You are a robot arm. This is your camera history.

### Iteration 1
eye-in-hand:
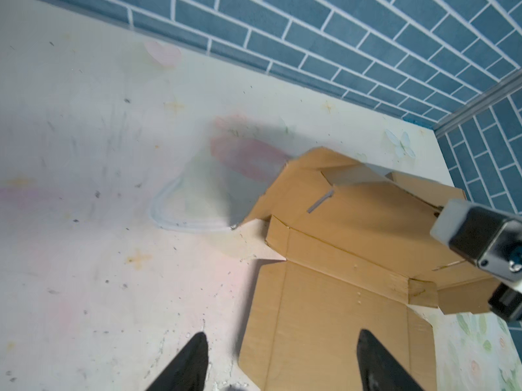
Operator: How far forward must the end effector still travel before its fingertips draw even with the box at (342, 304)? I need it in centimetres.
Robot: approx. 19.4 centimeters

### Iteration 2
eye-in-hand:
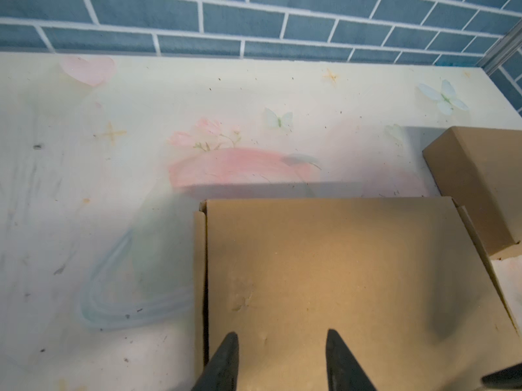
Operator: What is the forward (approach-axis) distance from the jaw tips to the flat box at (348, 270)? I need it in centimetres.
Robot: approx. 8.1 centimeters
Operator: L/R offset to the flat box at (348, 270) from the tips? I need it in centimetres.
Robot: 5.9 centimeters to the right

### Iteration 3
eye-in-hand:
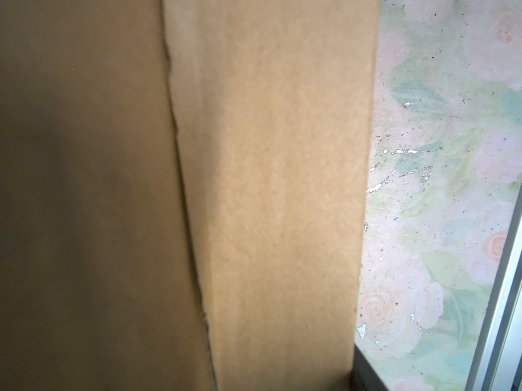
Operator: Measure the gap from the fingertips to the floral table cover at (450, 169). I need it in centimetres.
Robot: approx. 22.5 centimeters
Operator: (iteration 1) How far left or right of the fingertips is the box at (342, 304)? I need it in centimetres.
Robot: 10.4 centimeters to the right
